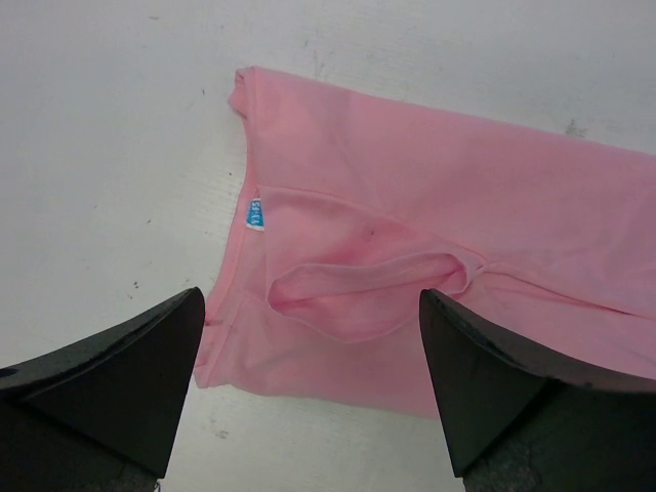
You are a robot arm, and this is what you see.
Is the pixel column number of the t-shirt located at (x=431, y=205) lower than that of the image's centre column?
Answer: No.
To slip past the t-shirt located at (x=431, y=205) without contact, should the gripper travel along the right or left part of the frame?
Answer: Left.
